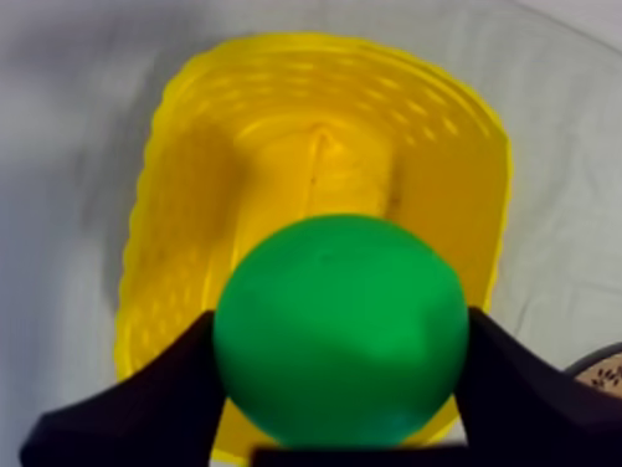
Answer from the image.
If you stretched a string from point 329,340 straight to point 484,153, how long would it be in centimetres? around 18.3 centimeters
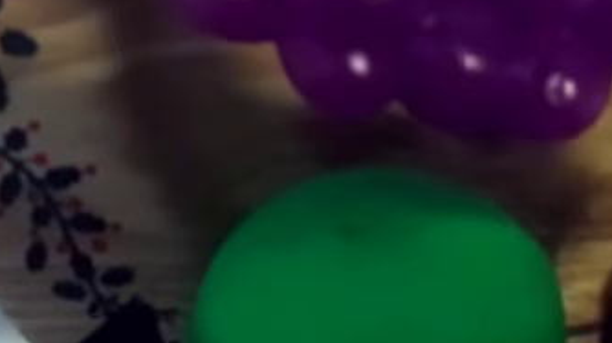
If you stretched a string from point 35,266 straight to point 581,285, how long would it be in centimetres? around 13.4 centimeters
